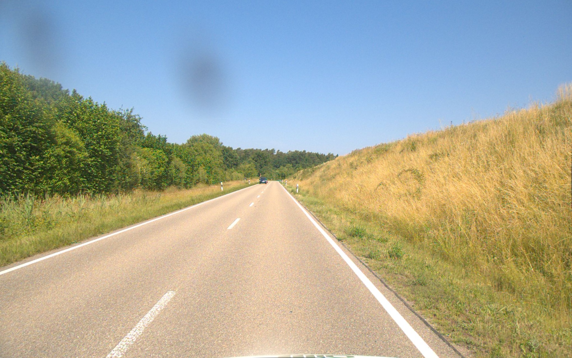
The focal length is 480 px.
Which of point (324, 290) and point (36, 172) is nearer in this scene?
point (324, 290)

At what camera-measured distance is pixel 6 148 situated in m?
22.5

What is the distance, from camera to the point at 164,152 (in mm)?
52699

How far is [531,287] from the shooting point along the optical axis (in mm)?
6875

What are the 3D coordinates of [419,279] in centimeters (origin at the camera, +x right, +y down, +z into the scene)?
(200, 153, 744)

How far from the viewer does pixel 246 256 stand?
935cm

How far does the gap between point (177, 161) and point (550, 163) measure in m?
54.4

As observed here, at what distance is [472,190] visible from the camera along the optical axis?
12267mm

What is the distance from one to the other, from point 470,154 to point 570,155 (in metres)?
6.63

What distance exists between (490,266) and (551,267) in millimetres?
1276

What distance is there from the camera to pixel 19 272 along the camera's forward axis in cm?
760

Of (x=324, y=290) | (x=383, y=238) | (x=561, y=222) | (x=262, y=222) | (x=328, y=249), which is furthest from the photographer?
(x=262, y=222)

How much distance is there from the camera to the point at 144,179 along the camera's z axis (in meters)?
46.6

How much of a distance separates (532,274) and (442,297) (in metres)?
2.16

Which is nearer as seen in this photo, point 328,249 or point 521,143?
point 328,249

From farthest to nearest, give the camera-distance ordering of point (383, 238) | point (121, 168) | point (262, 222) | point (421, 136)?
point (121, 168) > point (421, 136) > point (262, 222) > point (383, 238)

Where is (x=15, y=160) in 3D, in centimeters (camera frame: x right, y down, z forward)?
(-1308, -70, 2287)

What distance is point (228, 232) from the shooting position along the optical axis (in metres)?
13.5

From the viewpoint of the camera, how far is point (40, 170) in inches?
985

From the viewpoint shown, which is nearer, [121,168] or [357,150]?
[121,168]

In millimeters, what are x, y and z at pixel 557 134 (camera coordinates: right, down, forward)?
(7907, -1162, 14248)

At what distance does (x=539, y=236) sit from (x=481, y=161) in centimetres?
681

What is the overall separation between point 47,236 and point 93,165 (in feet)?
72.7
